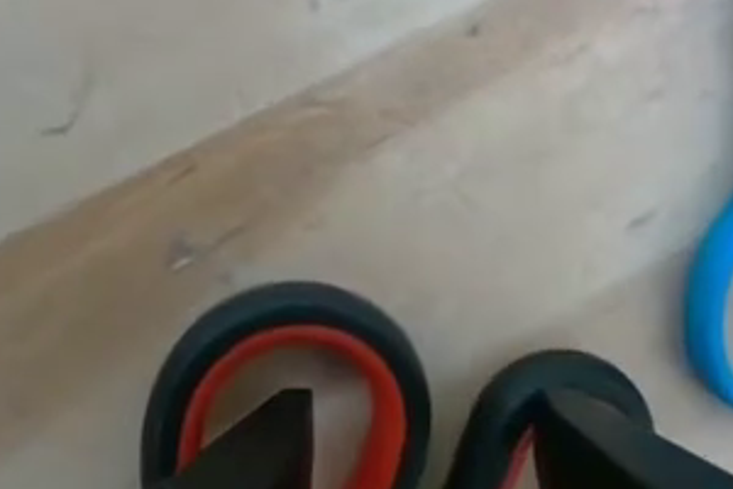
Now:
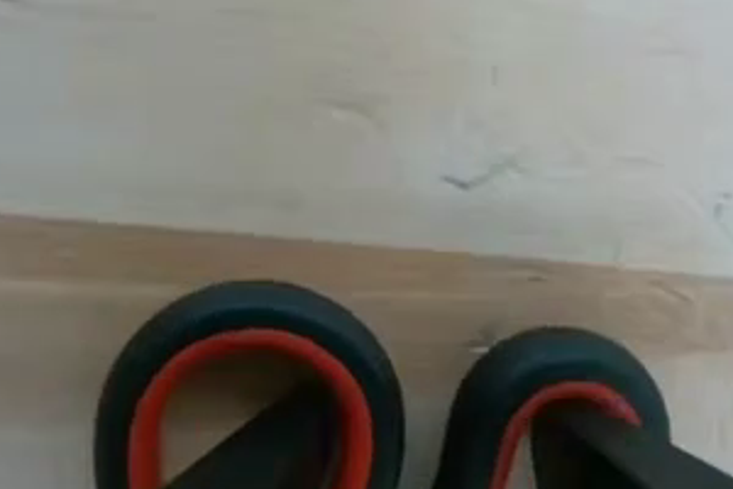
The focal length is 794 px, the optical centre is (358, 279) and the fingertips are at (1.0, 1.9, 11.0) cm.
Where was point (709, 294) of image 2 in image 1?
[362, 82]
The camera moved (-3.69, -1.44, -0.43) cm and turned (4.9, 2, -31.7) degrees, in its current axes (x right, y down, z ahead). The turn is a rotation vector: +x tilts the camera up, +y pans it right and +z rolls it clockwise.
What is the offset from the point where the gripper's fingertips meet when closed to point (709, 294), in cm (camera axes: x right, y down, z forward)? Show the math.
Same point in image 1: (362, 82)
Lens distortion: small
Without the rotation = (362, 82) rotated by (-4.9, -2, 31.7) degrees = (419, 173)
Shift in x = 419 - 709 = -290 px
Pixels from centre = 419 - 358 = 61 px
Depth = (focal length * move right - pixels from centre * move ahead) / shift = (794 * (-3.69) - 61 * (-0.43)) / (-290) = (-2929.86 - (-26.23)) / (-290) = -2903.63 / (-290) = 10.0 cm
Right of the camera = (x - centre x) * depth / focal length = (709 - 358) * 10.0 / 794 = 4.4 cm
Down from the camera = (y - centre y) * depth / focal length = (294 - 279) * 10.0 / 794 = 0.2 cm
Offset = (right, down, depth) - fingertips = (4.4, 0.2, 10.0) - (1.0, 1.9, 11.0) = (3.4, -1.7, -1.0) cm
Would the fingertips close on that exact spot? no
